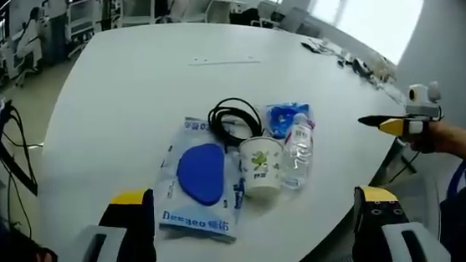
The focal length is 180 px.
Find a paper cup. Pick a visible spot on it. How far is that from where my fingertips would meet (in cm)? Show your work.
Where the fingertips would meet: at (245, 184), depth ≈ 12.4 cm
Paper cup: at (261, 153), depth ≈ 26.0 cm
Ahead = object depth - fingertip depth = 26.0 - 12.4 = 13.6 cm
Right of the fingertips ≈ 2.2 cm
Down from the fingertips ≈ 0.6 cm
Straight-line distance = √(ahead² + right² + down²) = √(13.6² + 2.2² + 0.6²) = 13.8 cm
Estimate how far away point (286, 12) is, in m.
2.818
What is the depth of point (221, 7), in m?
2.675
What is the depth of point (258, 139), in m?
0.277
